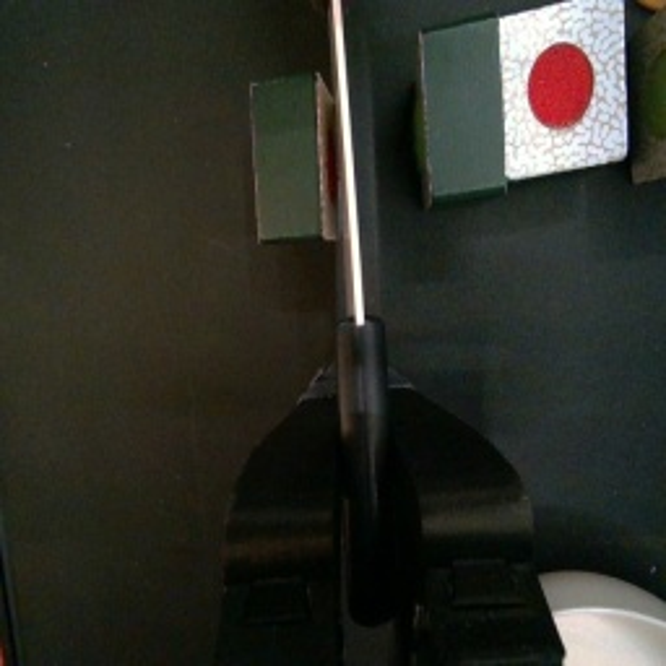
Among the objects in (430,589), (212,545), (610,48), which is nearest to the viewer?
(430,589)

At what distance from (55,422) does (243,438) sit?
79 mm

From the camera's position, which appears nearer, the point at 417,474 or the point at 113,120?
the point at 417,474

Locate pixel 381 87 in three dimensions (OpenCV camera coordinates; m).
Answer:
(0.016, -0.062, 0.138)

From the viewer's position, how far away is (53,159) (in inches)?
6.12

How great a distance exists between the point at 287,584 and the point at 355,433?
0.026m

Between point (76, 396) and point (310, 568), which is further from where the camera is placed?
point (76, 396)

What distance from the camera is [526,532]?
0.233ft

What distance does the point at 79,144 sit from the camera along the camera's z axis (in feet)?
0.504

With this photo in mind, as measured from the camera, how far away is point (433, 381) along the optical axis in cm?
14.5

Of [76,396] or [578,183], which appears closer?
[578,183]

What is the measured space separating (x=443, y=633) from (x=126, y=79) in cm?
16.5

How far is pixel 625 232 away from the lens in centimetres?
13.3

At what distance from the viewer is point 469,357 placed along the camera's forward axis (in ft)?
0.466

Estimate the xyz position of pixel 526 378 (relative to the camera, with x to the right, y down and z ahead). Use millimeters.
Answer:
(66, 12, 140)

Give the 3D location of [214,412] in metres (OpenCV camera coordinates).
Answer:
(-0.046, 0.023, 0.156)

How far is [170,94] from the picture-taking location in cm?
14.8

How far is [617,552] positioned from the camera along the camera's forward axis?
14.1 centimetres

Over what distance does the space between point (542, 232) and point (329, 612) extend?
0.114 m

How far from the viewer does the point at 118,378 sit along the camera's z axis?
160 millimetres

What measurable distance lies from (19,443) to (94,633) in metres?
0.068

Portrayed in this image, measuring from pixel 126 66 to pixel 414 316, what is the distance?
0.126 metres

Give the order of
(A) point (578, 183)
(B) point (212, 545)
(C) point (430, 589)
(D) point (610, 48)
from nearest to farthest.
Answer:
(C) point (430, 589) → (D) point (610, 48) → (A) point (578, 183) → (B) point (212, 545)
